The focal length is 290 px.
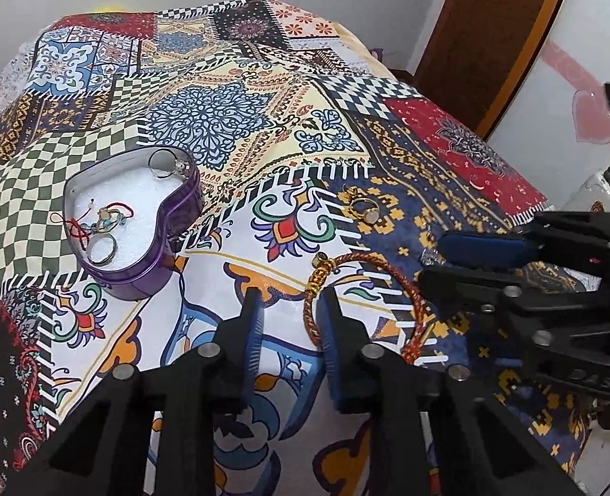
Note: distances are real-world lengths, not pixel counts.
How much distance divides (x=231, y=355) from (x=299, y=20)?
0.698 m

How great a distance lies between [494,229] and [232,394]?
208mm

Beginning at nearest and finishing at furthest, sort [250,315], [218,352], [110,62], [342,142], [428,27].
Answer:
[218,352] < [250,315] < [342,142] < [110,62] < [428,27]

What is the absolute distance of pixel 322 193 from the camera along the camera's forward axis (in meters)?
0.167

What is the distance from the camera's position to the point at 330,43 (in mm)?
512

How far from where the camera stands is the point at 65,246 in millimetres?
152

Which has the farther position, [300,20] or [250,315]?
[300,20]

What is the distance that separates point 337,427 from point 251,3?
2.655 ft

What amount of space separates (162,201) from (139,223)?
0.85 inches

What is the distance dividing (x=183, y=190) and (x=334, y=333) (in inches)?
4.78

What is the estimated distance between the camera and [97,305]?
0.140 meters

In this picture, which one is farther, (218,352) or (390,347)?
(390,347)

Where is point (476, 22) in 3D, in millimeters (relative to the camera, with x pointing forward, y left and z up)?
(1147, -1138, 1400)

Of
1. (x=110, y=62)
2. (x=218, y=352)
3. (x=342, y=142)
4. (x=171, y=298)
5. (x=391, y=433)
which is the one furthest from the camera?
(x=110, y=62)

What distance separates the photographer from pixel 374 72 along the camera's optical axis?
1.584 feet

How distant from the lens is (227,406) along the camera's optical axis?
68 millimetres

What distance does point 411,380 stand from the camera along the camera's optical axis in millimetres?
69

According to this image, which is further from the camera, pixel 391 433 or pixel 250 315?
pixel 250 315

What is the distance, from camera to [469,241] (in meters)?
0.141

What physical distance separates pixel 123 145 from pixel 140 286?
0.143 meters

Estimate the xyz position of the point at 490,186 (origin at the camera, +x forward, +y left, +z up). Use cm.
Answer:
(22.7, -17.7, 5.5)

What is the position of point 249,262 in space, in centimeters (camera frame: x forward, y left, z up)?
(13.8, 2.7, -0.7)

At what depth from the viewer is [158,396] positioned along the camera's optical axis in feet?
0.211
